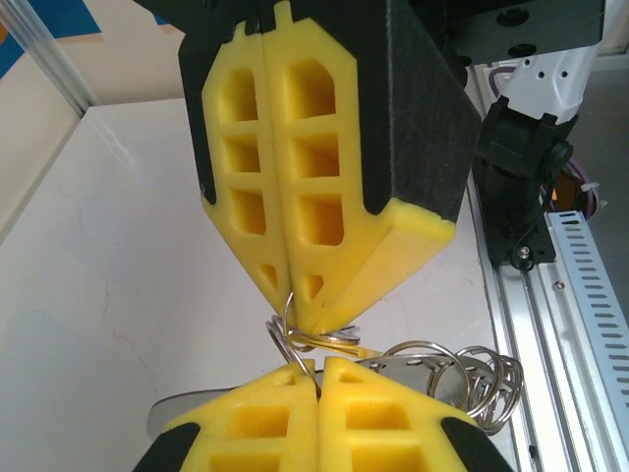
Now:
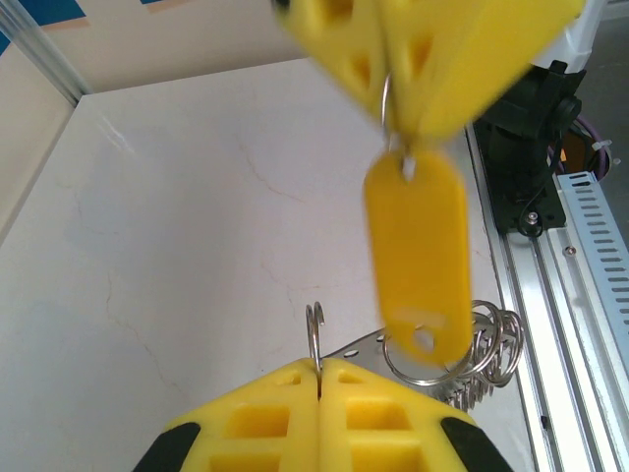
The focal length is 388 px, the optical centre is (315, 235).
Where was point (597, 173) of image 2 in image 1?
[585, 213]
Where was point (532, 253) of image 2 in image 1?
[523, 285]
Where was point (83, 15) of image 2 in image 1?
[98, 31]
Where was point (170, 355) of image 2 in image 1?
[165, 370]
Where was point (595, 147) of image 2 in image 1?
[583, 188]
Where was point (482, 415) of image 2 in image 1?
hidden
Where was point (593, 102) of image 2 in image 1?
[582, 146]
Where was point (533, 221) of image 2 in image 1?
[524, 255]
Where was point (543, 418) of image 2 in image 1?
[532, 448]
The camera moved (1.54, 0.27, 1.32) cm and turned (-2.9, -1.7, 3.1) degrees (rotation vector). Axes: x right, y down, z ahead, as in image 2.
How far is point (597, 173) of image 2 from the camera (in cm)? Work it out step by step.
Same point in image 1: (585, 213)
Lens distortion: small
Corrected for the turn = (585, 213) rotated by (2.9, 1.7, -3.1) degrees = (602, 177)
Shift in x = 602 − 597 = 5 px, too small to triangulate
Depth ≈ 44.7 cm
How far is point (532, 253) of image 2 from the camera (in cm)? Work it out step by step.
Same point in image 1: (523, 285)
Lens distortion: small
Corrected for the turn = (523, 285) rotated by (2.9, 1.7, -3.1) degrees = (539, 254)
Shift in x = 539 − 532 = 7 px, too small to triangulate
Depth ≈ 41.7 cm
